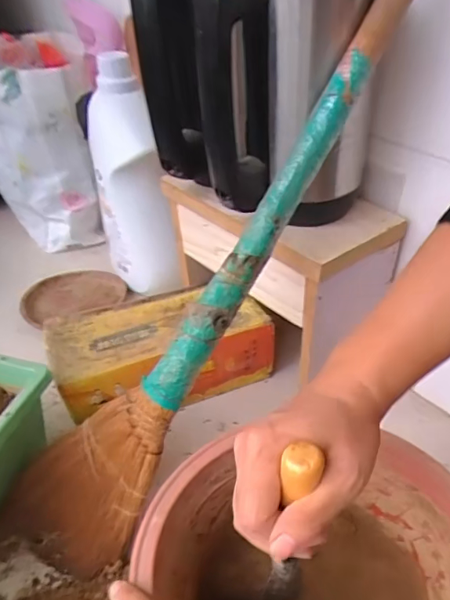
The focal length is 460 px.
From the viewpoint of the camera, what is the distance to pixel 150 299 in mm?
727

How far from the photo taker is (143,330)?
2.231ft

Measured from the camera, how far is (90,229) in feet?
3.476

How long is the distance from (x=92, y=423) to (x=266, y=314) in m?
0.284

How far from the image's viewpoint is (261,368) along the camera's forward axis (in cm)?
69.7

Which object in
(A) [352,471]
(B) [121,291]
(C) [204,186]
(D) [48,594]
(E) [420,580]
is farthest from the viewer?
(B) [121,291]

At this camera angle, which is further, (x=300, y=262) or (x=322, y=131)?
(x=300, y=262)

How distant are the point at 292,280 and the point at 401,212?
0.540 feet

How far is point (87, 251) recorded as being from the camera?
1048mm

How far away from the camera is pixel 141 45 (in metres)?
0.541

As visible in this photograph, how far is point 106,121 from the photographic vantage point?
0.803m

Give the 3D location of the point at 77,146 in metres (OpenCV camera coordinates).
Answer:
(-0.263, -0.261, 0.948)

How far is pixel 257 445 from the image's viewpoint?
24.4 cm

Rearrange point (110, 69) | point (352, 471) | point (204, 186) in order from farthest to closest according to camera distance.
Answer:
1. point (110, 69)
2. point (204, 186)
3. point (352, 471)

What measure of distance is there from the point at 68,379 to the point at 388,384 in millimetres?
439

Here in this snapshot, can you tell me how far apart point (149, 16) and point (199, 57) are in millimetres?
89

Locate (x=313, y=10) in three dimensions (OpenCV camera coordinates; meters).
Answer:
(0.081, -0.243, 0.459)

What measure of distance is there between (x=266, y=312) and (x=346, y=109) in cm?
29.8

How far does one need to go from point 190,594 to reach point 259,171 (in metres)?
0.431

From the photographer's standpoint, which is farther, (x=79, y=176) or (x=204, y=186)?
(x=79, y=176)

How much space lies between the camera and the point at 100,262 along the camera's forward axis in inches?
41.86

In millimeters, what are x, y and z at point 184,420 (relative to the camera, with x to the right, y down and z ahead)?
(-57, 179, 651)

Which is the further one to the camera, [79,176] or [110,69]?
[79,176]
